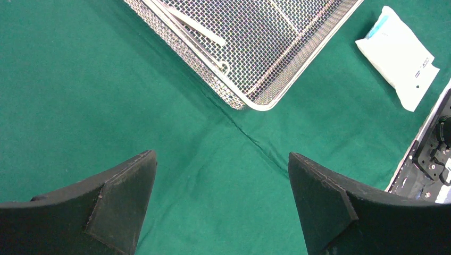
To center on the green cloth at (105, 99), the arm must translate left.
Projected onto the approach axis, the distance from the fingertips to the green cloth comes to 120 millimetres.
